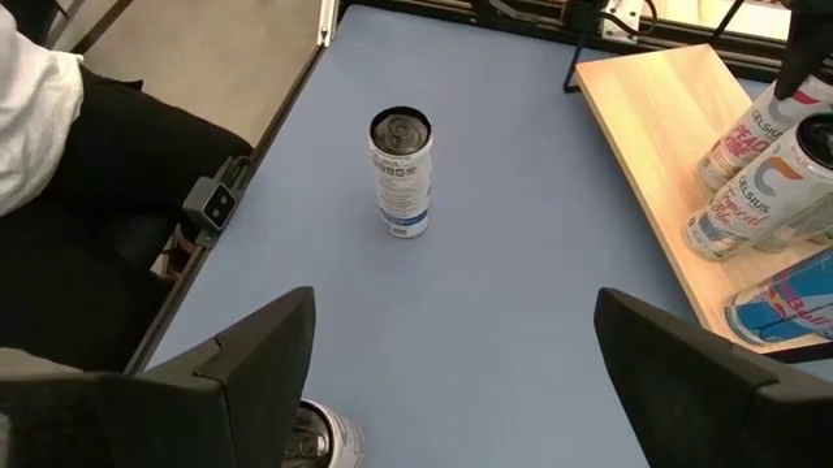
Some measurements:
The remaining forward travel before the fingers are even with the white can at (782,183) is 220mm.
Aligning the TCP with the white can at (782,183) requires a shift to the right.
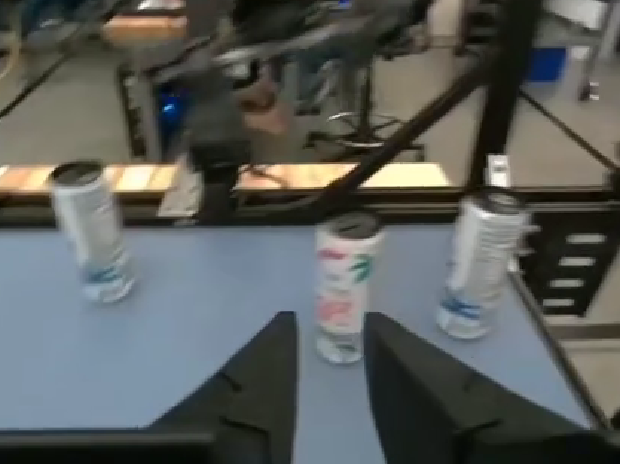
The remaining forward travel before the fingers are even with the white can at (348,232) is 294mm.
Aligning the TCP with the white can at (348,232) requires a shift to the right.
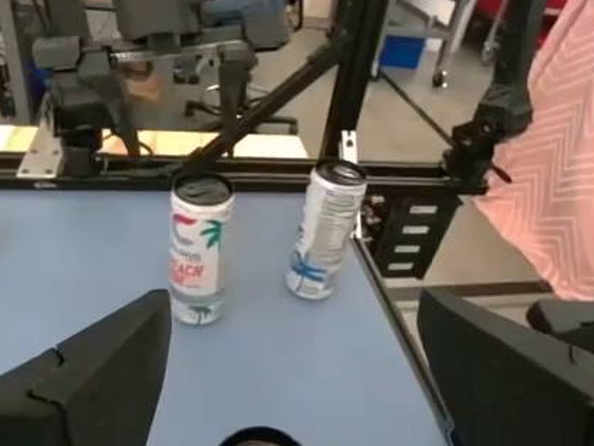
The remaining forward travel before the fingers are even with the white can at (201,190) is 311mm.
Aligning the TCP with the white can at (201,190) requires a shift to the left.
